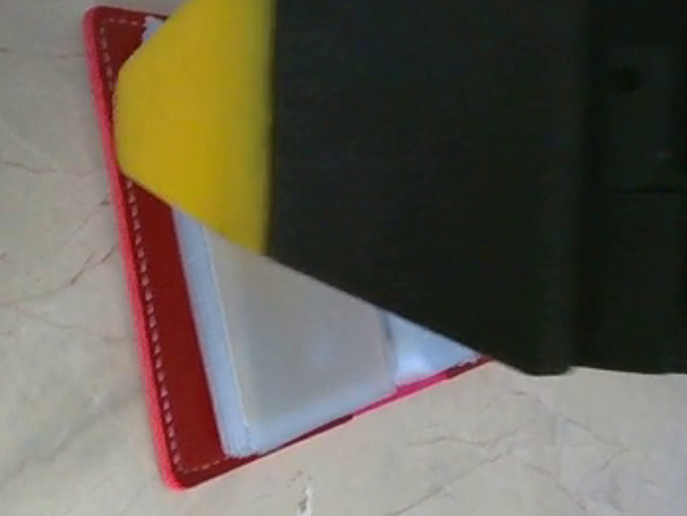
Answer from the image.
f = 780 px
Hey, which is nearer the camera, the surface at (180,329) or the surface at (331,192)?
[A] the surface at (180,329)
[B] the surface at (331,192)
[B] the surface at (331,192)

If I drew a straight line from the surface at (532,127) to the surface at (331,192), how long would it be?
[A] 0.022 m
[B] 0.056 m
[C] 0.035 m
[D] 0.090 m
[A] 0.022 m

I'd like to know which is nearer the camera: the surface at (353,201) or the surface at (546,430).
[A] the surface at (353,201)
[B] the surface at (546,430)
[A] the surface at (353,201)

Estimate how far from the lens the surface at (193,290) is.
[A] 0.085 m
[B] 0.169 m
[C] 0.335 m
[D] 0.665 m
[B] 0.169 m

Any idea how far the surface at (560,48) is from the surface at (180,329)?
[A] 0.487 m
[B] 1.010 m
[C] 0.113 m
[D] 0.235 m
[C] 0.113 m

how far apart the surface at (353,201) and the surface at (193,290)
[A] 0.094 m
[B] 0.027 m
[C] 0.062 m
[D] 0.041 m
[A] 0.094 m

